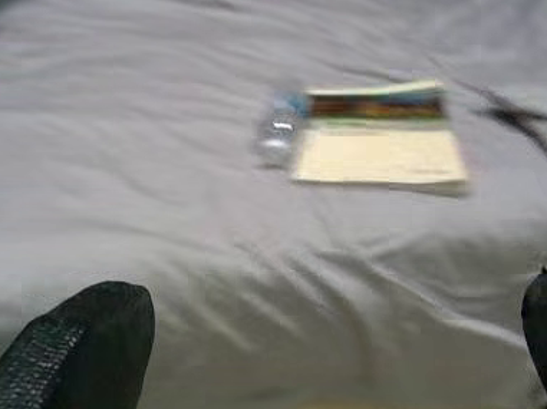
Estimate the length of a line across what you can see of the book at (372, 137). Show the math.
Physical size ≈ 19.7 cm
Endpoints: (300, 137), (454, 137)
Size in pixels = 454 - 300 = 154 px
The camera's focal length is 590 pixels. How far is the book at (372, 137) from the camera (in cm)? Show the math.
Depth = focal length · physical size / size in pixels = 590 · 19.7 / 154 = 75.5 cm
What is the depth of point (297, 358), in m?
0.620
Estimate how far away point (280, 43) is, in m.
1.028
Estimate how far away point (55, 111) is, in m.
0.824
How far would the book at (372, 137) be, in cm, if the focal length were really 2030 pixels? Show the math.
Depth = focal length · physical size / size in pixels = 2030 · 19.7 / 154 = 259.7 cm
